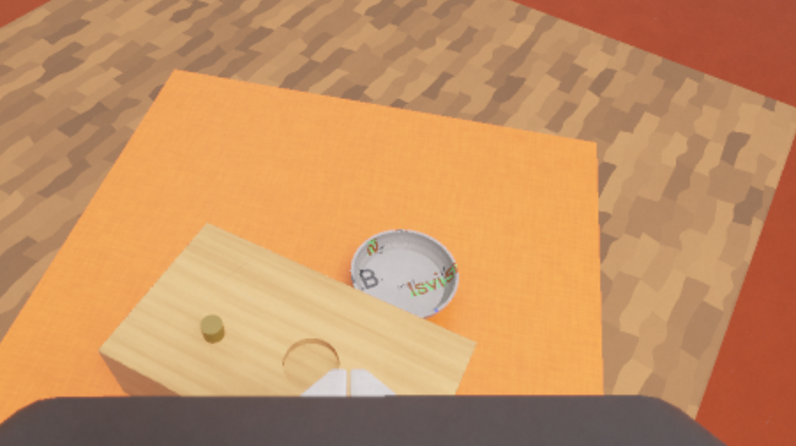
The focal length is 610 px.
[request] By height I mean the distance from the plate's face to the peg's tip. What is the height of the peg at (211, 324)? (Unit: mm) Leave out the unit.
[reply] 9
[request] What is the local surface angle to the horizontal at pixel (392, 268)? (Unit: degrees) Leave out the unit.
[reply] 0
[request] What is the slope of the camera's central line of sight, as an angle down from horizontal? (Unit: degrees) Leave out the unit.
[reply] 50
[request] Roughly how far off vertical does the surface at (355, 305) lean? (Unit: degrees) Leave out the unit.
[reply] 90
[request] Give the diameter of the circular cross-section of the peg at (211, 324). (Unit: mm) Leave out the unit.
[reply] 10
